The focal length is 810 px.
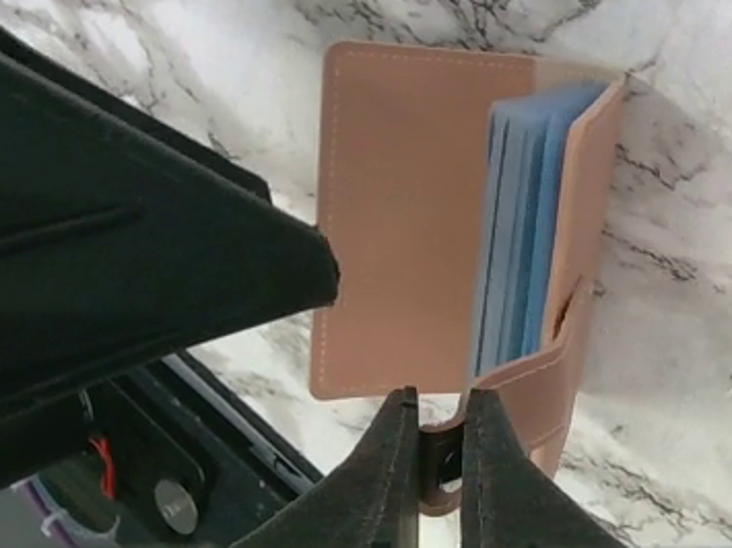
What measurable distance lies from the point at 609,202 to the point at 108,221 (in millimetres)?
152

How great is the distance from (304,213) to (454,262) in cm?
9.1

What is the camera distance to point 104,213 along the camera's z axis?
132 millimetres

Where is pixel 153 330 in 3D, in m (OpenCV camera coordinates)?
(-0.034, 0.009, 0.138)

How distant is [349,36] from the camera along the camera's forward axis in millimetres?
278

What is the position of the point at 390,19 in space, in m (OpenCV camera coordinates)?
(0.009, -0.083, 0.266)

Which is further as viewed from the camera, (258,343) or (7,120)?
(258,343)

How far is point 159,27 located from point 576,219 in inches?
8.62

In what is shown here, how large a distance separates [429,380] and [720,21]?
0.441ft

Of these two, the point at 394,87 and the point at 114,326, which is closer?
the point at 114,326

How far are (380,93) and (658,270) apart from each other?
95 millimetres

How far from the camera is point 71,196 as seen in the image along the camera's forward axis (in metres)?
0.130

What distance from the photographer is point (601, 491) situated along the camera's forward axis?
0.867 feet

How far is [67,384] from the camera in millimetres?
130

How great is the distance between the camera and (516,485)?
0.094 metres

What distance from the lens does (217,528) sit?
0.411m

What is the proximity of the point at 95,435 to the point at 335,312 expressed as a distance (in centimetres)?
24.5

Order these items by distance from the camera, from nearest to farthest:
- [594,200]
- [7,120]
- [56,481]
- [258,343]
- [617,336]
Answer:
1. [7,120]
2. [594,200]
3. [617,336]
4. [258,343]
5. [56,481]

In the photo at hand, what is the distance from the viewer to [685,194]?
0.219m

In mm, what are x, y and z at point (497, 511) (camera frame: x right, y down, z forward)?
(14, 26, 86)

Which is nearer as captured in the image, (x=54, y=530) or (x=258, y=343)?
(x=258, y=343)

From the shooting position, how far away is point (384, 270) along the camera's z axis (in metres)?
0.239

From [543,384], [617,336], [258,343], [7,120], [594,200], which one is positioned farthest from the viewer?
[258,343]
